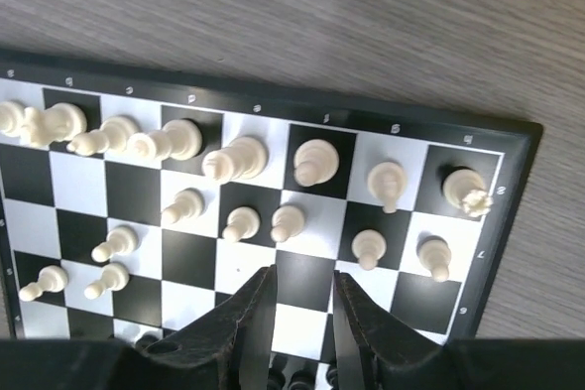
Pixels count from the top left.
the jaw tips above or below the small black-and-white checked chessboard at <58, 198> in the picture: below
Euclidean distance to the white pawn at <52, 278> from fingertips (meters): 0.160
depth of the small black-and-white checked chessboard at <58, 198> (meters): 0.209
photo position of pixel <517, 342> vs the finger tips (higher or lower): lower
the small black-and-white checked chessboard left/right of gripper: left
